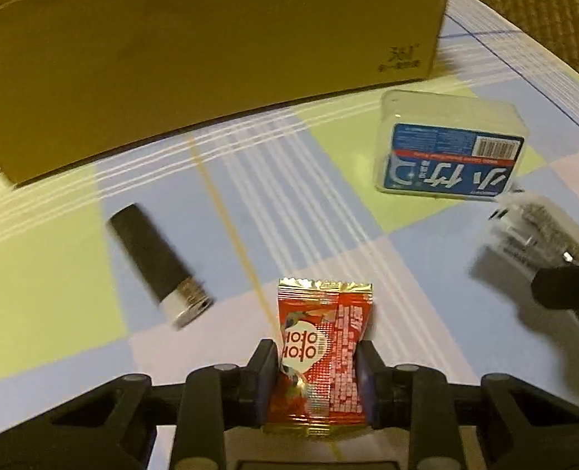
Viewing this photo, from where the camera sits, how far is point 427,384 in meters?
0.090

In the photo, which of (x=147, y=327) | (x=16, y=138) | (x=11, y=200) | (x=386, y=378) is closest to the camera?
(x=386, y=378)

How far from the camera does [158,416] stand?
9.3cm

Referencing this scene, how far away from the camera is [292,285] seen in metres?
0.179

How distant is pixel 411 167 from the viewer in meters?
0.223

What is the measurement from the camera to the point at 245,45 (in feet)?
0.783

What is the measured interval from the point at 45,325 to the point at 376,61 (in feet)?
0.915

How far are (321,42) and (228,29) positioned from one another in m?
0.065

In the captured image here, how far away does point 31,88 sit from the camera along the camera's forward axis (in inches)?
7.99

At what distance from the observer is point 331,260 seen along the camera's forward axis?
0.219 metres

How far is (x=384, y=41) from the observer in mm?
269

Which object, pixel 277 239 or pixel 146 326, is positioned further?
pixel 277 239

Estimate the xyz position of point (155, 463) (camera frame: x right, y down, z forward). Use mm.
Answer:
(-61, 99, 156)

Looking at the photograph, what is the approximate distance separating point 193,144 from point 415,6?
0.181 m

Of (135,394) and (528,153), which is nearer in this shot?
(135,394)

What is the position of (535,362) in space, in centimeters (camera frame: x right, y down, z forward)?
(12.6, 6.6, 18.0)

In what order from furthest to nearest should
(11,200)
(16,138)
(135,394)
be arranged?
(11,200) → (16,138) → (135,394)

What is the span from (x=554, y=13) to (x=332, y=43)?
0.735 m

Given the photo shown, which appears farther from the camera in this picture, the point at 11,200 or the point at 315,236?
the point at 11,200

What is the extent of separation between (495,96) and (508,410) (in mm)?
309

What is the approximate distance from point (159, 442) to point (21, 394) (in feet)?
0.279

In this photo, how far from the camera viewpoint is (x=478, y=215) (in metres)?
0.235

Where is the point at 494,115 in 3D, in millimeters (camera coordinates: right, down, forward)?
(114, -68, 207)
